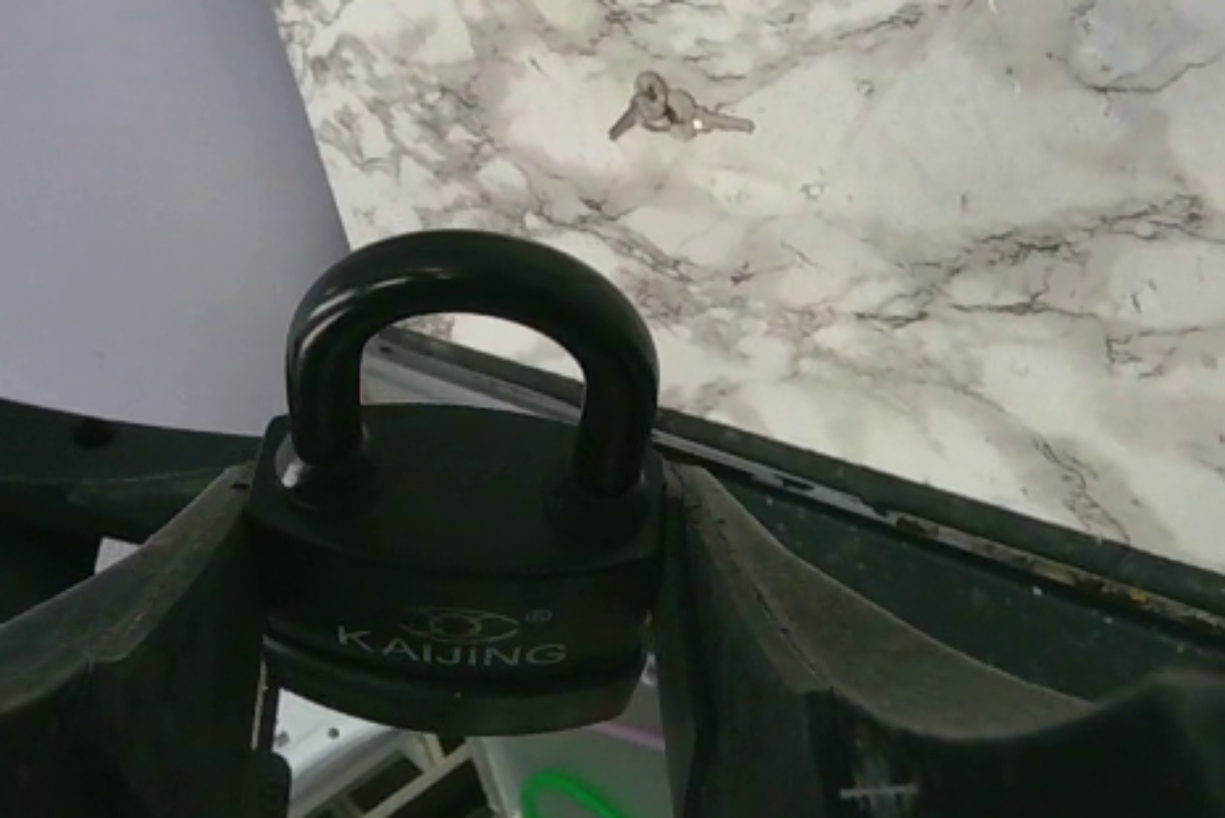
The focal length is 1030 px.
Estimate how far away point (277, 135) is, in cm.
72.1
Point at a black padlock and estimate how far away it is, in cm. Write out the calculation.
Pixel: (458, 558)
Endpoints: (264, 454), (664, 511)
Size in pixels = √((664 - 264)² + (511 - 454)²) = 404 px
Physical size ≈ 5.2 cm
Distance = focal length × physical size / size in pixels = 1030 × 5.2 / 404 = 13.3 cm
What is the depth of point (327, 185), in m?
0.75
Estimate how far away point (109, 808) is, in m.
0.08
